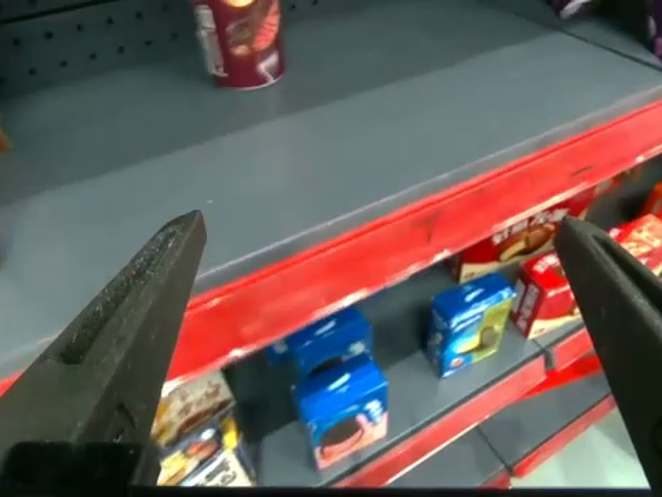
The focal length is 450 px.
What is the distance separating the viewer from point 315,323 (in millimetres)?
553

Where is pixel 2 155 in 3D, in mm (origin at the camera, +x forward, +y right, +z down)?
(348, -245, -69)

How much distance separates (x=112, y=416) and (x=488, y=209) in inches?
10.54

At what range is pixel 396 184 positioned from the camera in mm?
283

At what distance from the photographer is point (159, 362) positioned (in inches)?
3.83

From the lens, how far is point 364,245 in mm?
268

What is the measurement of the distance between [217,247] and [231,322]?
0.136ft

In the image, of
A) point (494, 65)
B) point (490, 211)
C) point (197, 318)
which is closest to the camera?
point (197, 318)

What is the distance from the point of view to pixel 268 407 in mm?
628

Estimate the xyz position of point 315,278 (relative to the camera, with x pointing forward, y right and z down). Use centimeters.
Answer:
(26.1, -1.0, 1.7)

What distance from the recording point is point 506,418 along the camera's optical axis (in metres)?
0.96

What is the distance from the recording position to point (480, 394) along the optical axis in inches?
24.74

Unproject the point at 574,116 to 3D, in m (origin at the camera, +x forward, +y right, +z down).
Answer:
(0.325, 0.173, -0.094)

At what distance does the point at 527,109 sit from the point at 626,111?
72mm

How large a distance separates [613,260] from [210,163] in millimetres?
266

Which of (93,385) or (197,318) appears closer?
(93,385)

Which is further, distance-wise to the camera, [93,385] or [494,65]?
[494,65]

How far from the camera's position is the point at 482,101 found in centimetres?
34.8

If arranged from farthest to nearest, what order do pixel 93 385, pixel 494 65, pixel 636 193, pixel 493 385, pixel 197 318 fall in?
pixel 636 193 → pixel 493 385 → pixel 494 65 → pixel 197 318 → pixel 93 385

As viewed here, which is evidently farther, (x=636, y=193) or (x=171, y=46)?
(x=636, y=193)

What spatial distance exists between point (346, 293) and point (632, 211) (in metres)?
0.79

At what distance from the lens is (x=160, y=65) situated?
436 mm

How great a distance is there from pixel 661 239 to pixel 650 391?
0.70 meters
